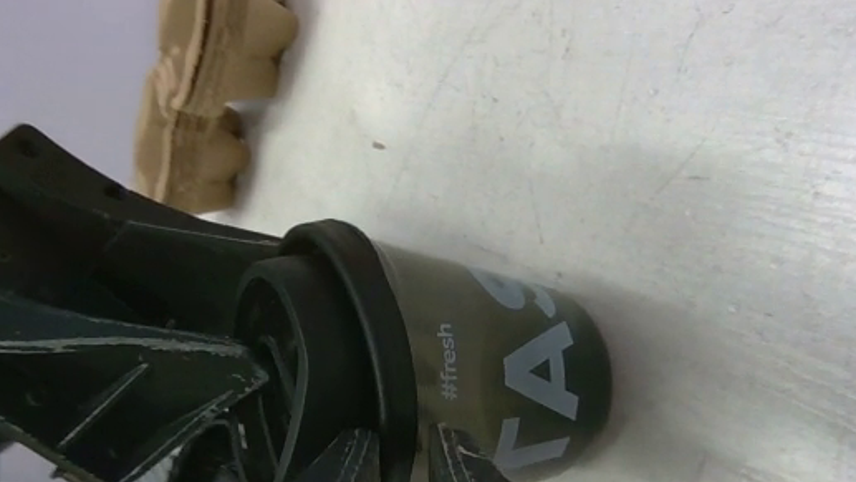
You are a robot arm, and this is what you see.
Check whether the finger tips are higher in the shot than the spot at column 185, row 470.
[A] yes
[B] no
A
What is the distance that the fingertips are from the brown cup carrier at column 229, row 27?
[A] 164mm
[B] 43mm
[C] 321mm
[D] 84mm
C
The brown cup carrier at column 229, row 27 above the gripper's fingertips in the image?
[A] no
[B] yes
B
